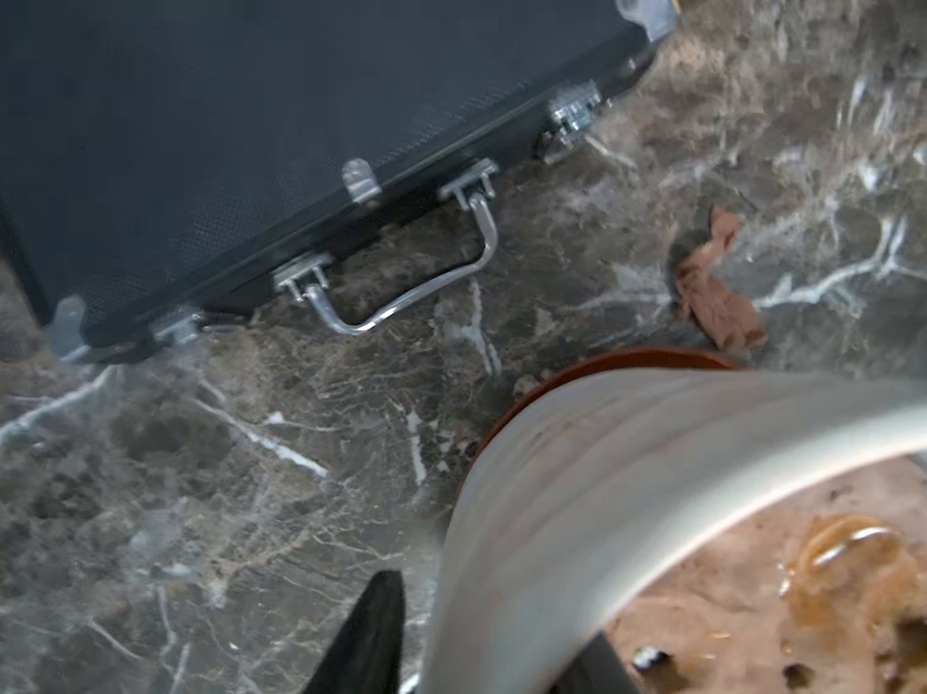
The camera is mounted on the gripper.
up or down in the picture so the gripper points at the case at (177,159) Per the wrist feed, pointing the jaws at the case at (177,159) needs a move up.
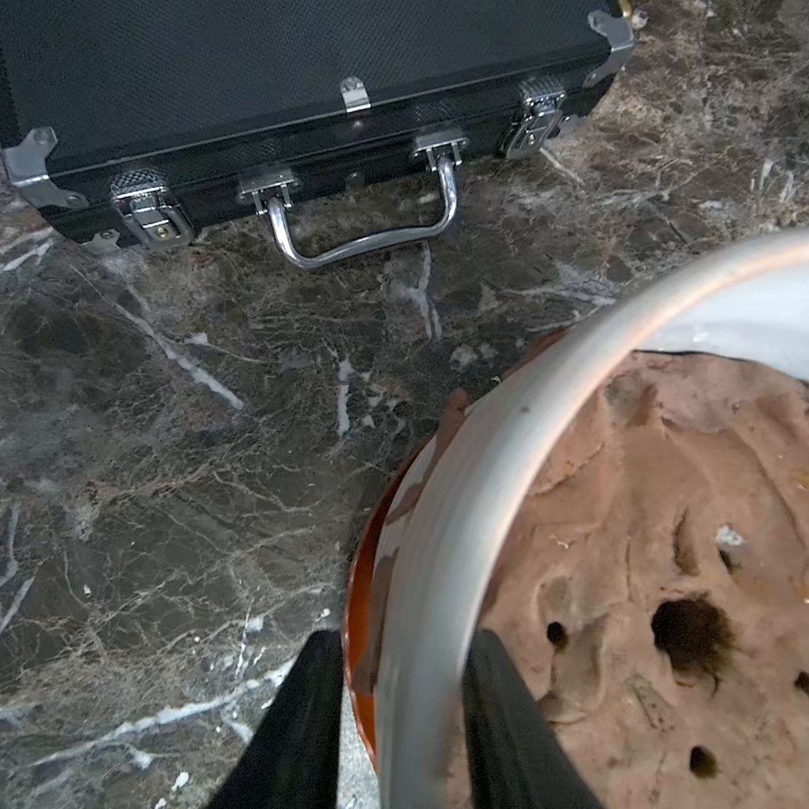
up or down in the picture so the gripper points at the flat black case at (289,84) Per the wrist feed, pointing the jaws at the flat black case at (289,84) needs a move up.
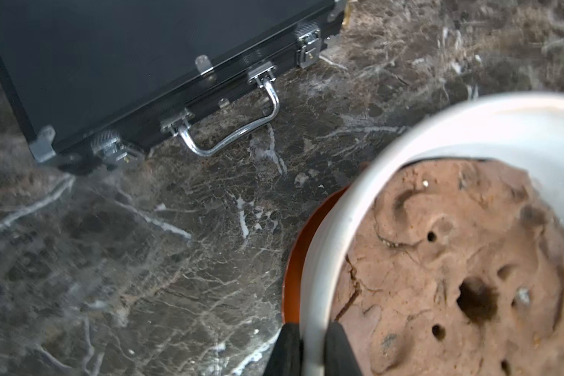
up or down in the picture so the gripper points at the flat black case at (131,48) Per the wrist feed, pointing the jaws at the flat black case at (131,48) needs a move up.
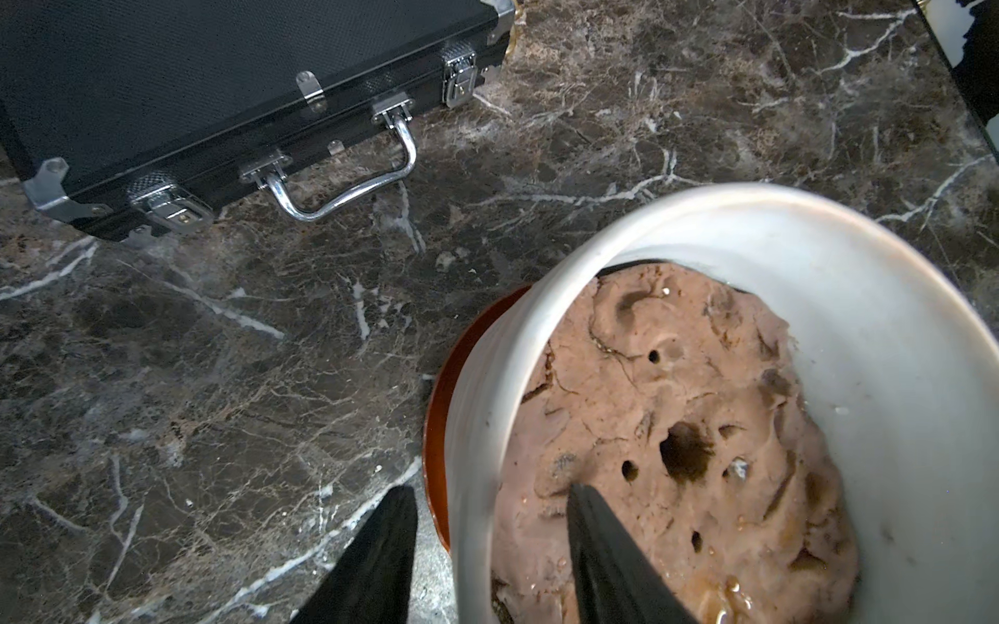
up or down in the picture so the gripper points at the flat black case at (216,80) Per the wrist feed, pointing the jaws at the flat black case needs a move up.
